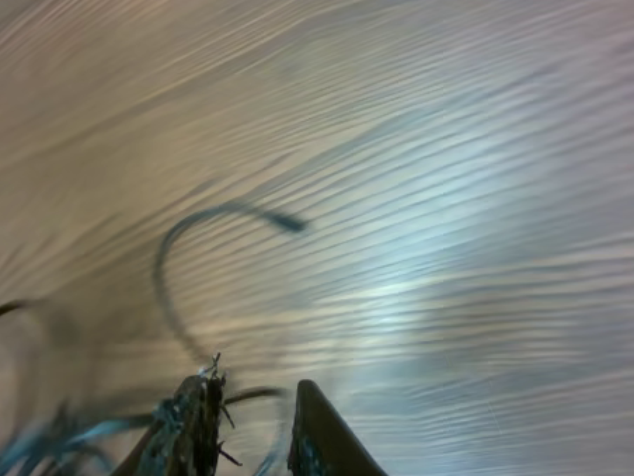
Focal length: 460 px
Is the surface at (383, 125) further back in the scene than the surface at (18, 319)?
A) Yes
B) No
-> B
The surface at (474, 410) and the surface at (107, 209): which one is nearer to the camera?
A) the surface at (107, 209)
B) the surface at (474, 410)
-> B
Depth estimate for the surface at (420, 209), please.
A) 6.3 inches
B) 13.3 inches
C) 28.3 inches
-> B
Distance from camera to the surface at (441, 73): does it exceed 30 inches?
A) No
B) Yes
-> A
